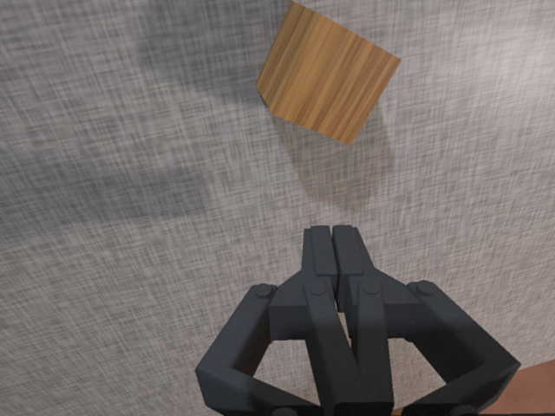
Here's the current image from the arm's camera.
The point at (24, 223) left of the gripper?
yes
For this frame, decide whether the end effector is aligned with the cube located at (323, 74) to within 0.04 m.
no
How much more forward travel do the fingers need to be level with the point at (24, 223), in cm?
1.0 cm
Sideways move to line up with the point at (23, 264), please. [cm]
12.2 cm to the left
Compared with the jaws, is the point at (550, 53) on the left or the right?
right
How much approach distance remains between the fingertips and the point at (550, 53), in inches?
2.3 in
